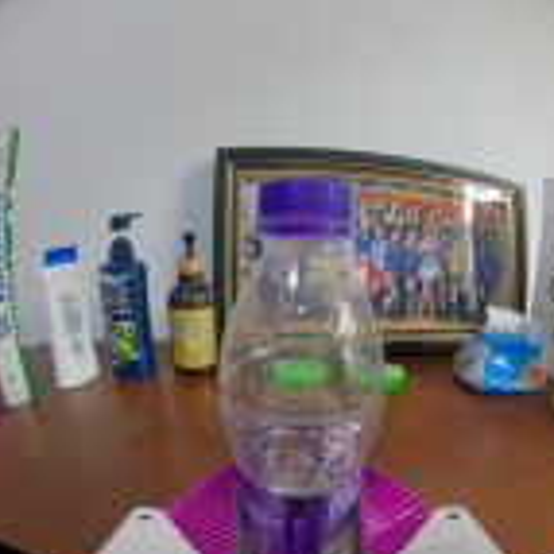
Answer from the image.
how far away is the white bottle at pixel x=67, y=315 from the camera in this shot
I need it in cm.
approx. 41.5 centimeters
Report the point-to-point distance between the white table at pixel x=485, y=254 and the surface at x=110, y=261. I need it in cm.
no white table in this image
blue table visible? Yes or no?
no
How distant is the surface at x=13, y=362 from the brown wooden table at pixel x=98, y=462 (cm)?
approx. 21.7 centimeters
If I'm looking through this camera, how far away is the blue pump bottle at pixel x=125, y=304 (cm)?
approx. 44.4 centimeters
